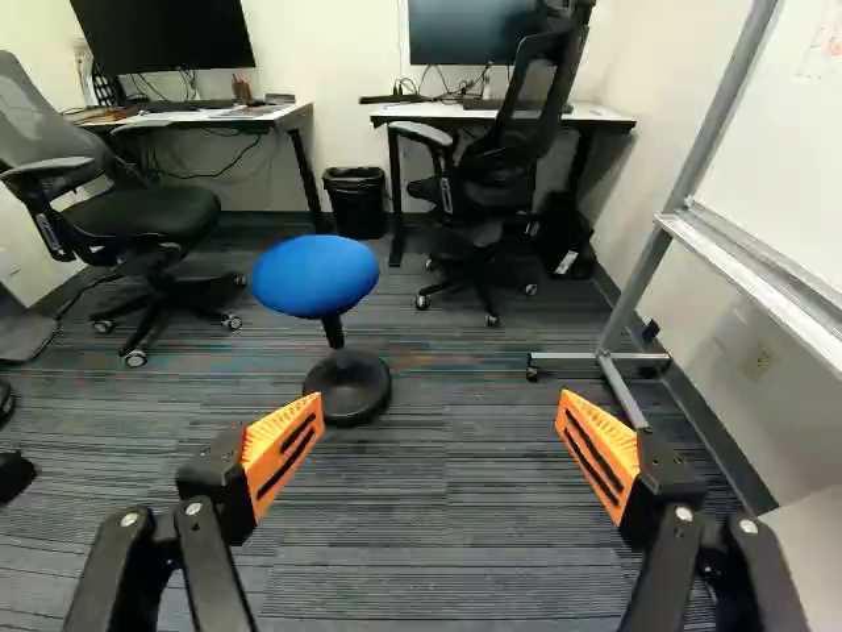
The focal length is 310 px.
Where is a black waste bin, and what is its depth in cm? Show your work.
Position in the image: (357, 202)
Edges: (330, 204), (384, 202)
Span in the image = √((384 − 330)² + (204 − 202)²) = 54 px
Physical span ≈ 34.5 cm
Distance = focal length × physical span / span in the image = 310 × 34.5 / 54 = 198.1 cm
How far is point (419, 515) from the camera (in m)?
0.903
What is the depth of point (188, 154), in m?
2.028
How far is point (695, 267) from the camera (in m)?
1.118
